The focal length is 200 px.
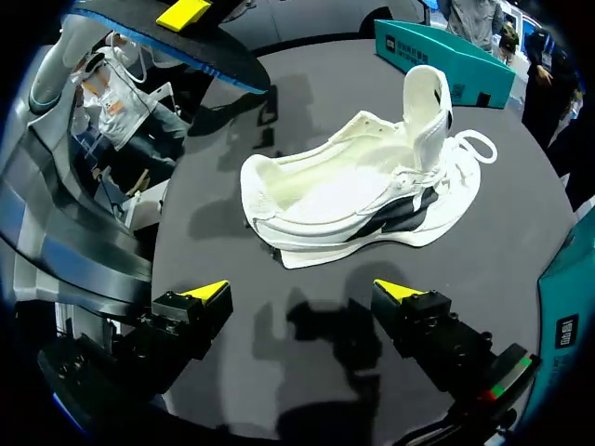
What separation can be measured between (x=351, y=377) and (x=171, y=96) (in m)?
2.14

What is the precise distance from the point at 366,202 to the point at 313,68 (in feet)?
1.77

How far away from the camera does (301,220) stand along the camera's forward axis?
145 mm

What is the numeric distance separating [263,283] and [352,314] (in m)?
0.11

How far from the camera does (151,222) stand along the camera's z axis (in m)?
0.61

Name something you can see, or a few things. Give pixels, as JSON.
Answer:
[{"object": "shoe", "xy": [363, 199]}]

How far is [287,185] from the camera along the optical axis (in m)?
0.19

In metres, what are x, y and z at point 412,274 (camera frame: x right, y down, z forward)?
(0.122, 0.068, 0.187)

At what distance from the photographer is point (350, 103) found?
0.34 m

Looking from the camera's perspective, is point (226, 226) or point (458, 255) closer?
point (458, 255)

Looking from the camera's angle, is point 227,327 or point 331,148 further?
point 227,327

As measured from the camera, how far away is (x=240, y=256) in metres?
0.24

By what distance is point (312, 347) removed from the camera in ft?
0.57

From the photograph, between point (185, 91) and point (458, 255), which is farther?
point (185, 91)

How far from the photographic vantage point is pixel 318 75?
0.43m

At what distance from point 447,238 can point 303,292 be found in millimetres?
187

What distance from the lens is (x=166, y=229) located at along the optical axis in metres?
0.28

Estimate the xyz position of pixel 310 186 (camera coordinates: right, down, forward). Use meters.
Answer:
(0.008, -0.028, 0.198)
